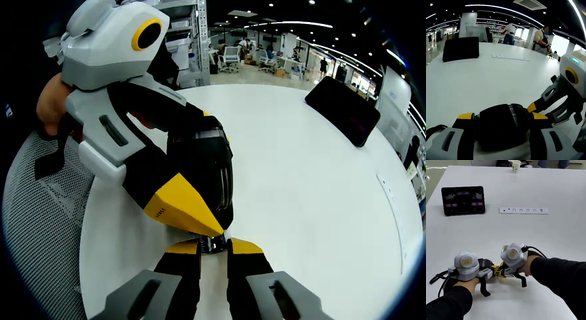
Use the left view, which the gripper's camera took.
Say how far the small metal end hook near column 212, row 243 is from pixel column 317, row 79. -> about 5669 millimeters
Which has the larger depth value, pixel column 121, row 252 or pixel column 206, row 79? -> pixel column 206, row 79
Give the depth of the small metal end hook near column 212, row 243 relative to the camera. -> about 106 millimeters
